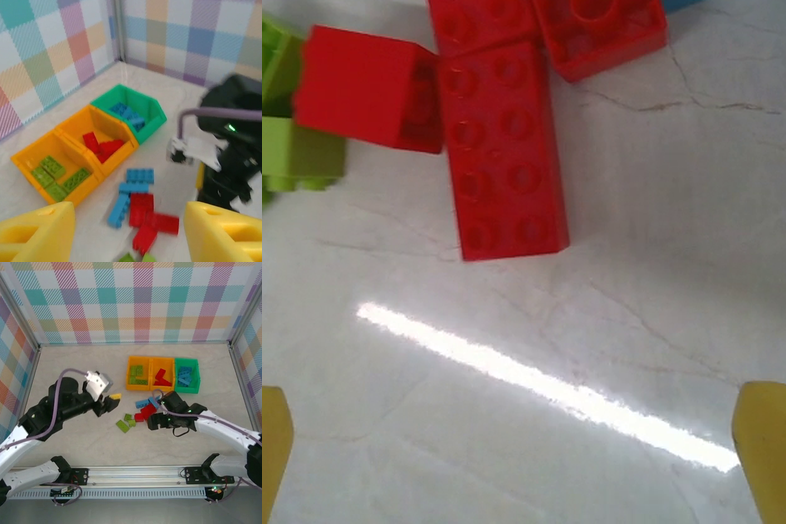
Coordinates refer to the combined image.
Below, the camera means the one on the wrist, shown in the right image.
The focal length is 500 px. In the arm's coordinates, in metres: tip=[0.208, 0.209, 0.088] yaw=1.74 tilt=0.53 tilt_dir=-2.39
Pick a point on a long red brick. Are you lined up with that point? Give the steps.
Long red brick: pixel (501, 147)
Spot straight below the gripper: (578, 323)
Offset right in the image ≈ -0.020 m
Offset up in the image ≈ 0.057 m
Image right, in the arm's axes = (cos(yaw), sin(yaw)) = (cos(1.74), sin(1.74)) = (-0.168, 0.986)
Image up, in the arm's axes = (-sin(yaw), cos(yaw)) = (-0.986, -0.168)
Move = offset right * image right + offset up * image up = -0.020 * (-0.168, 0.986) + 0.057 * (-0.986, -0.168) = (-0.053, -0.029) m
Target = tip + move = (0.208, 0.209) + (-0.053, -0.029) = (0.155, 0.180) m
Distance to move = sqrt((-0.053)^2 + (-0.029)^2) = 0.060 m
Lined up (within 0.02 m)? 0.060 >= 0.02, so no
